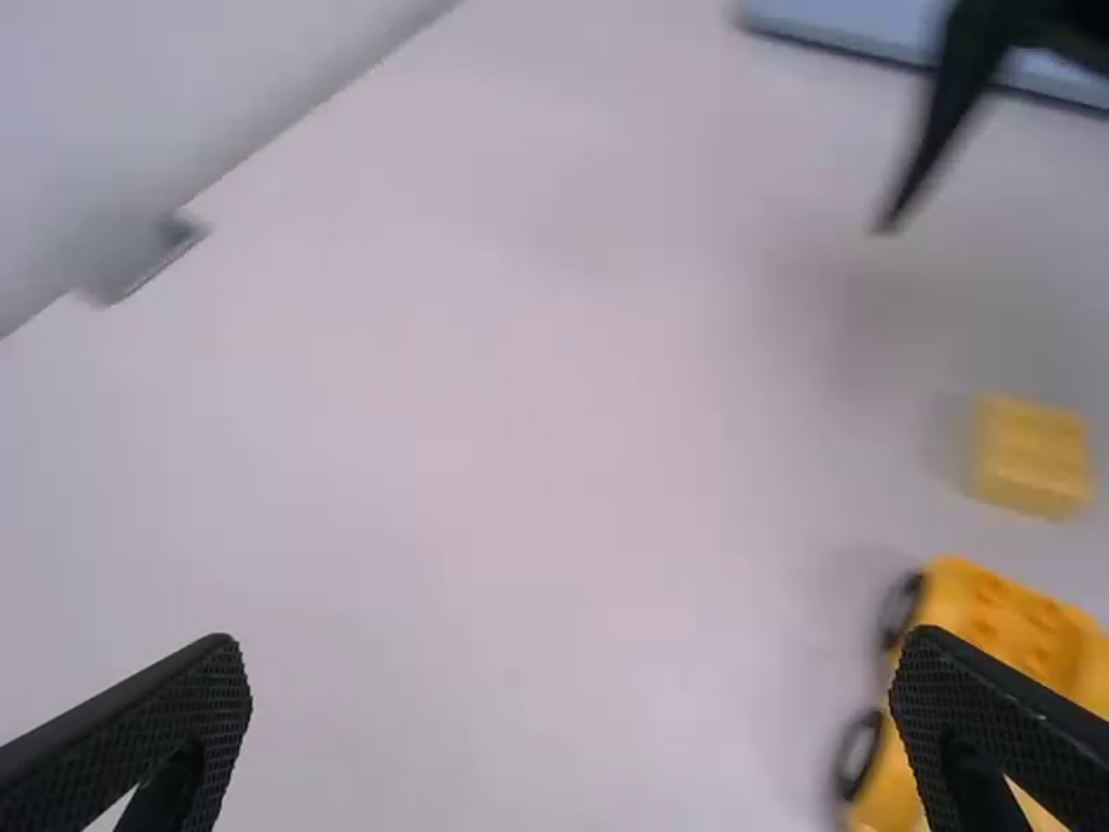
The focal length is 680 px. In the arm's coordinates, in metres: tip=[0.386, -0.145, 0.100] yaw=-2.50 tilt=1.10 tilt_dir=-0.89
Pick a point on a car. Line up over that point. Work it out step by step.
Car: pixel (997, 626)
Spot straight below the gripper: (609, 805)
Offset right in the image ≈ 0.120 m
Offset up in the image ≈ 0.044 m
Image right, in the arm's axes = (cos(yaw), sin(yaw)) = (cos(-2.50), sin(-2.50)) = (-0.801, -0.598)
Image up, in the arm's axes = (-sin(yaw), cos(yaw)) = (0.598, -0.801)
Move = offset right × image right + offset up × image up = 0.120 × (-0.801, -0.598) + 0.044 × (0.598, -0.801) = (-0.070, -0.107) m
New position = tip + move = (0.386, -0.145) + (-0.070, -0.107) = (0.316, -0.252) m
Distance to move = √((-0.070)² + (-0.107)²) = 0.128 m
Lined up to begin with (within 0.02 m)? 0.128 ≥ 0.02, so no
